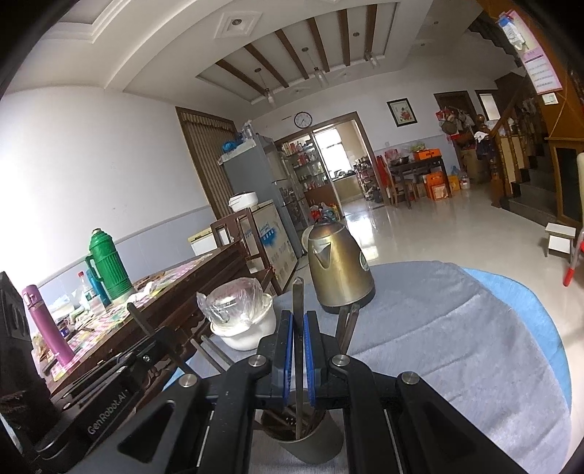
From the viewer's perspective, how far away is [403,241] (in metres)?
2.253

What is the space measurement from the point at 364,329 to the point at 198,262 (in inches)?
26.10

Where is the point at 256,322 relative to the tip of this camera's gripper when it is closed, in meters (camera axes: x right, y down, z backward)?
(-0.089, 0.111, -0.356)

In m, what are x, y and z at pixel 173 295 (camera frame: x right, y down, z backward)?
(-0.365, 0.116, -0.593)

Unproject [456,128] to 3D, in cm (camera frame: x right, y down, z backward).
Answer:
(323.6, -258.1, -306.7)

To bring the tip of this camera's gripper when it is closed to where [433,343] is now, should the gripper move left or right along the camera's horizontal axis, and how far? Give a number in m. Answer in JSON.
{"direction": "right", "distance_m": 0.243}

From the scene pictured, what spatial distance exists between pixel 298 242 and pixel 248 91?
100.73 inches

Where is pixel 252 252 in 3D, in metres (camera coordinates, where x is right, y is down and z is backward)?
(-0.331, -0.031, -1.690)

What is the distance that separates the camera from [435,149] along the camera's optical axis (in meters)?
2.875

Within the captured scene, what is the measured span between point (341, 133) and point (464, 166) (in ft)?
8.701

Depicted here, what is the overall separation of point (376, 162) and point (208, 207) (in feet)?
10.466

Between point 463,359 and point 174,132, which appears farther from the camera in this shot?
point 174,132

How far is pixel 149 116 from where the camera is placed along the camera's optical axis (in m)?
1.626

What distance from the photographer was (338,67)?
2.700 metres

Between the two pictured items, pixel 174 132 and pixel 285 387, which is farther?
pixel 174 132

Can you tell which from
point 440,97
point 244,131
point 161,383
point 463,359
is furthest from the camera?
point 440,97

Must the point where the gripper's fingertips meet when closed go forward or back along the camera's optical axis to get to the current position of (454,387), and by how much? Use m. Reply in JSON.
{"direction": "forward", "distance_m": 0.093}

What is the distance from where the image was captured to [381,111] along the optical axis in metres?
3.427

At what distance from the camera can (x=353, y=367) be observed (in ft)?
0.253

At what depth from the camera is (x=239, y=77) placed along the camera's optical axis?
7.312ft

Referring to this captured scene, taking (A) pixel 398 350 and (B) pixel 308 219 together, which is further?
(B) pixel 308 219

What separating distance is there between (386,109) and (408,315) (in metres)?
4.457

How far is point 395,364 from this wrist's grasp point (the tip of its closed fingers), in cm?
29.7

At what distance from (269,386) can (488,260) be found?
1898 mm

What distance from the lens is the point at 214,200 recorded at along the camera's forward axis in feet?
8.229

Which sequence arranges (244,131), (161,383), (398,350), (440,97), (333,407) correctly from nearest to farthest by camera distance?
(333,407) → (398,350) → (161,383) → (244,131) → (440,97)

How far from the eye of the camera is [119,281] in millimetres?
697
